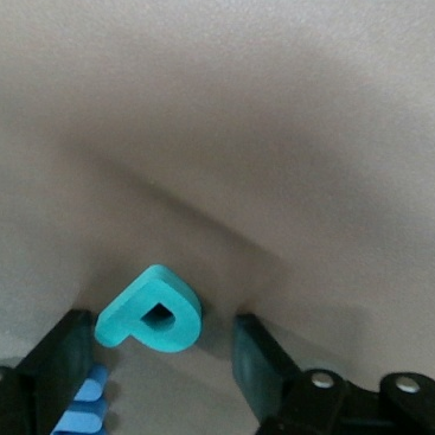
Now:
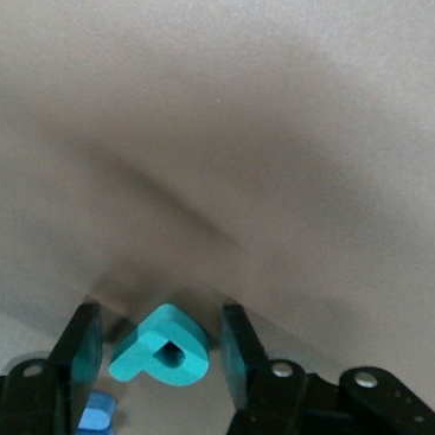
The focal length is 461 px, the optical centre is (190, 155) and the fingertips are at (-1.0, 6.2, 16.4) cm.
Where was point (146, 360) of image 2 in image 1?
[134, 324]
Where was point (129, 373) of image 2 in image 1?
[116, 338]
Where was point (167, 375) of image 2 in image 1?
[157, 340]
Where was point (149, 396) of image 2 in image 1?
[139, 364]
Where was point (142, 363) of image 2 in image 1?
[130, 327]
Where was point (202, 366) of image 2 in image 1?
[194, 331]
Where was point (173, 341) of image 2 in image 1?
[163, 304]
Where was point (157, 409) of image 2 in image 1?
[148, 378]
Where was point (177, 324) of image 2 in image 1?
[167, 284]
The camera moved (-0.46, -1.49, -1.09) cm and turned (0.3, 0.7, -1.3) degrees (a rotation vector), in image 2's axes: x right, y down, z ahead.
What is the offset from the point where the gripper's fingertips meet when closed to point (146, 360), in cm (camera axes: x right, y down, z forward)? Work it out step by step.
Match in image 1: (134, 324)
Lens distortion: small
With the camera's turn undone = (134, 324) rotated by (-0.3, -0.7, 1.3) degrees = (124, 326)
Parallax in y = 326 - 360 = -34 px
Pixels from centre = 326 - 155 = 171 px
Depth = (focal length · move down - pixels from centre · move ahead) / parallax = (461 · (-1.49) - 171 · (-1.09)) / (-34) = (-686.89 - (-186.39)) / (-34) = -500.5 / (-34) = 14.7 cm
Right of the camera = (x - centre x) · depth / focal length = (146 - 190) · 14.7 / 461 = -1.4 cm
Down from the camera = (y - centre y) · depth / focal length = (360 - 155) · 14.7 / 461 = 6.5 cm
Offset = (right, down, depth) - fingertips = (-1.4, 6.5, 14.7) - (-1.0, 6.2, 16.4) = (-0.4, 0.3, -1.7) cm
If I closed now, would that point be between the fingertips? yes
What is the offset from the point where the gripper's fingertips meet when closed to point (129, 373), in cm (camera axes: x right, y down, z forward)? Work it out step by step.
Match in image 1: (116, 338)
Lens distortion: small
With the camera's turn undone = (116, 338) rotated by (-0.3, -0.7, 1.3) degrees = (106, 339)
Parallax in y = 339 - 373 = -34 px
Pixels from centre = 339 - 155 = 184 px
Depth = (focal length · move down - pixels from centre · move ahead) / parallax = (461 · (-1.49) - 184 · (-1.09)) / (-34) = (-686.89 - (-200.56)) / (-34) = -486.33 / (-34) = 14.3 cm
Right of the camera = (x - centre x) · depth / focal length = (129 - 190) · 14.3 / 461 = -1.9 cm
Down from the camera = (y - centre y) · depth / focal length = (373 - 155) · 14.3 / 461 = 6.8 cm
Offset = (right, down, depth) - fingertips = (-1.9, 6.8, 14.3) - (-1.0, 6.2, 16.4) = (-0.9, 0.6, -2.1) cm
If I closed now, would that point be between the fingertips? yes
